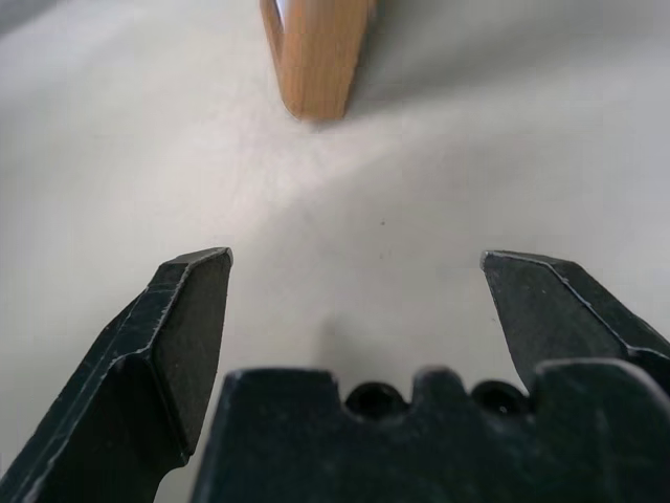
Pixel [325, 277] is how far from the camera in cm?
Close to 14.8 centimeters.
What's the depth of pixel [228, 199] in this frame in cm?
Somewhere near 17.4 centimeters.
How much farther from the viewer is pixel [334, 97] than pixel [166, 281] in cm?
It's 10.4 centimeters farther away.
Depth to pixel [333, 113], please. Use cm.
The depth is 18.2 centimeters.
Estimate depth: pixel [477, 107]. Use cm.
17.4 centimeters, roughly.
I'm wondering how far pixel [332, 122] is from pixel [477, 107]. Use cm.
Best guess: 6.3 centimeters.
